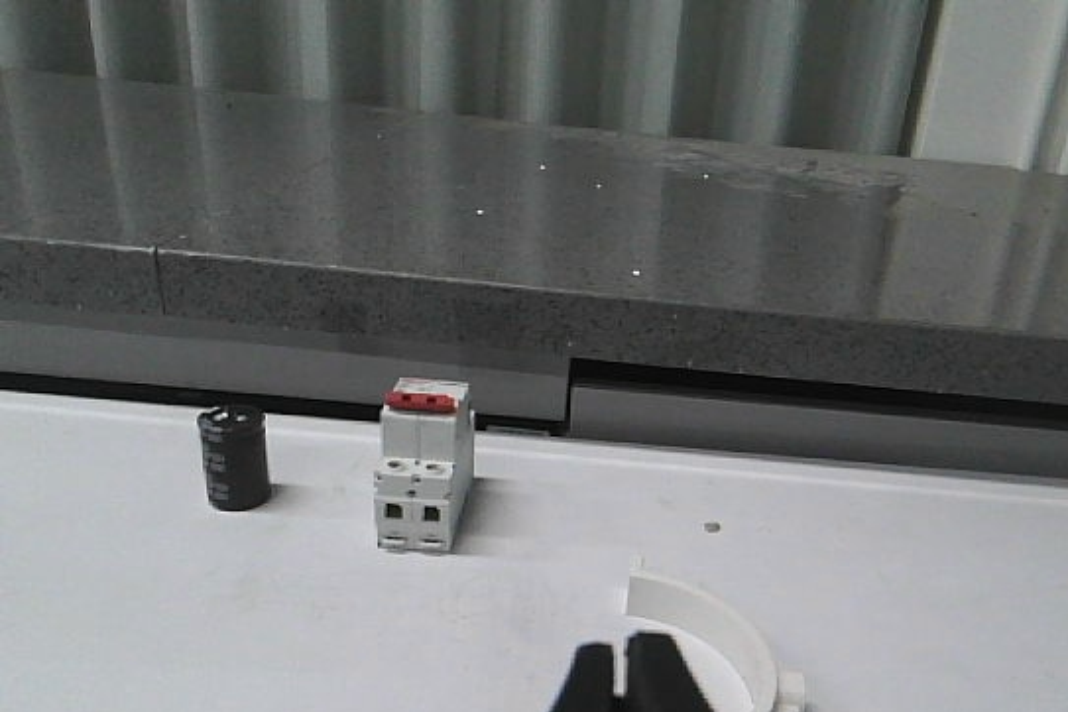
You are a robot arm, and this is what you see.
(1) Reading the image from its right edge, does the breaker at 425,414 come later than the black cylinder at 233,431?
[A] yes
[B] no
Solution: B
(2) Shifting the breaker at 425,414 which way, left or right in the camera view, would widen the horizontal gap between it and the black cylinder at 233,431?
[A] left
[B] right
Solution: B
